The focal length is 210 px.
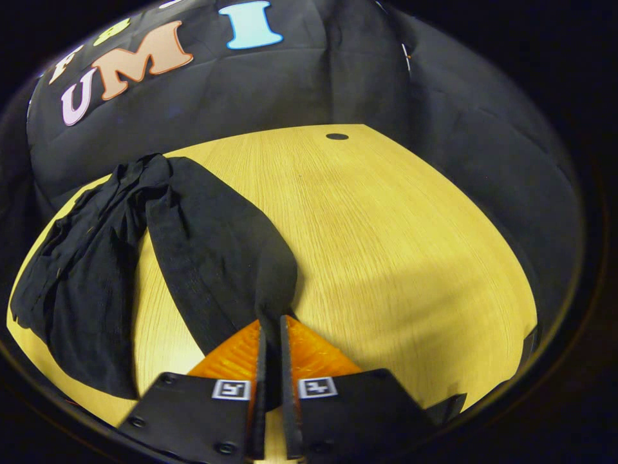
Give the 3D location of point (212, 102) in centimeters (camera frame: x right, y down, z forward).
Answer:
(-25.6, -45.4, 47.6)

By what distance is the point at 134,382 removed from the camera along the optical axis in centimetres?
8.2

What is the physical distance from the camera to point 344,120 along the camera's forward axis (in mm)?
579

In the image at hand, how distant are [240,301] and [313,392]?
11.4 cm

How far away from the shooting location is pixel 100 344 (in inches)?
3.54

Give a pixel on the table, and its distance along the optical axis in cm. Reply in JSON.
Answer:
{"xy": [407, 245], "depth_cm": 20.5}

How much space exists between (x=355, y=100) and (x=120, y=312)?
2.477 ft

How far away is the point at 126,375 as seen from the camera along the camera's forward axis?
83 mm

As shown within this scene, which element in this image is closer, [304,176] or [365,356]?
[365,356]

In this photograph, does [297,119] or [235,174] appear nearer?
[235,174]

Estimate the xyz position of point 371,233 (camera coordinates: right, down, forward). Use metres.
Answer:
(0.066, 0.001, 0.218)

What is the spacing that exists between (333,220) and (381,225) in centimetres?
5.4

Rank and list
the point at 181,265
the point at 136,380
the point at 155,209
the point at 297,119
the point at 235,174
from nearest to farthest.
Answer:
the point at 136,380
the point at 181,265
the point at 155,209
the point at 235,174
the point at 297,119

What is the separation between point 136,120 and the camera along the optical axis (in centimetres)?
44.0

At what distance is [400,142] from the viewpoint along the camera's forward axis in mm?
645

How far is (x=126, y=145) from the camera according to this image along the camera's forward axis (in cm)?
48.6

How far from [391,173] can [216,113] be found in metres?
0.530

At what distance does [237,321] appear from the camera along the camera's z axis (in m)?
0.142
